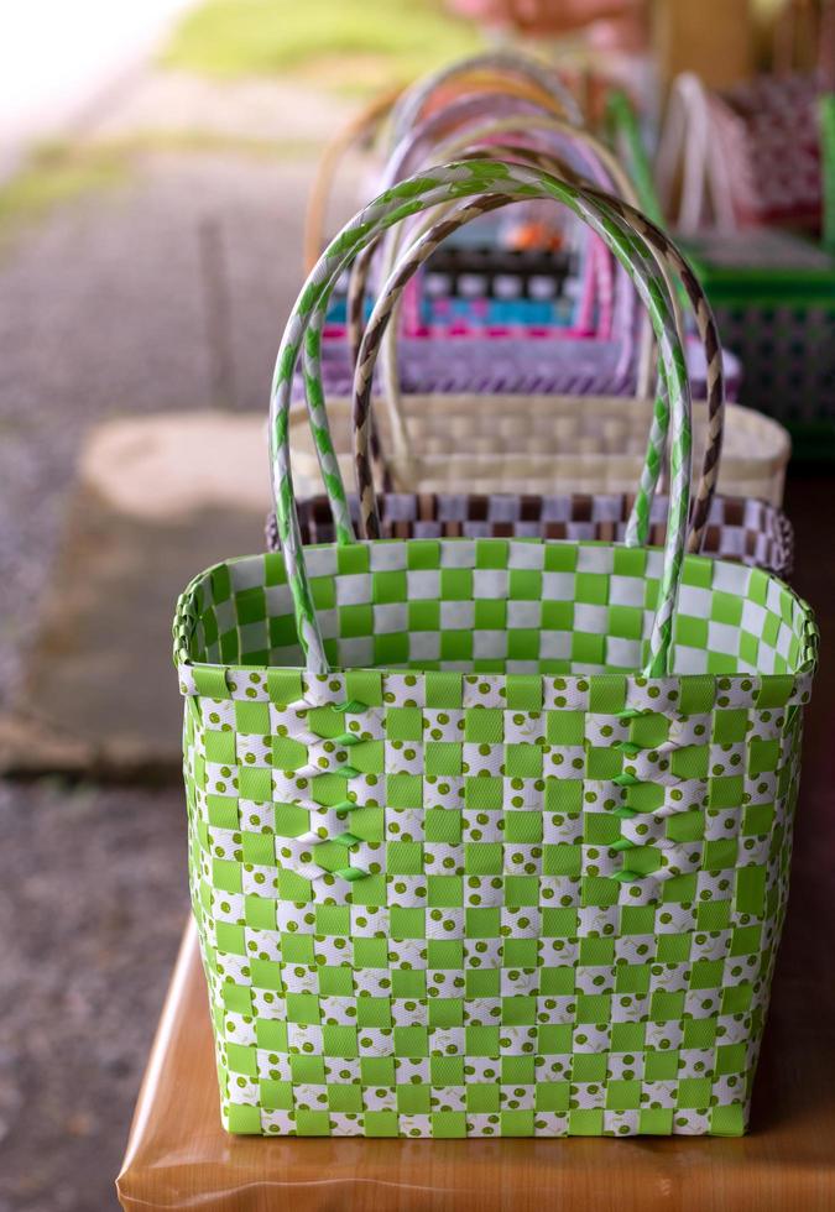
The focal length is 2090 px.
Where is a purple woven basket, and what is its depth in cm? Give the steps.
Position in the image: (559, 522)
Edges: (270, 518), (793, 537)
Size in pixels = sqrt((793 - 270)^2 + (537 - 518)^2) = 523 px
Physical size ≈ 27.8 cm
Distance = focal length * physical size / size in pixels = 2090 * 27.8 / 523 = 111.1 cm
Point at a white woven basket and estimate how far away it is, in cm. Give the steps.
Position in the image: (547, 447)
Edges: (291, 439), (788, 454)
Size in pixels = sqrt((788 - 291)^2 + (454 - 439)^2) = 497 px
Physical size ≈ 29.1 cm
Distance = focal length * physical size / size in pixels = 2090 * 29.1 / 497 = 122.4 cm
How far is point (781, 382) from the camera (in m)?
1.610
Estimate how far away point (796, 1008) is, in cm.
97.6
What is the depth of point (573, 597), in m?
0.985
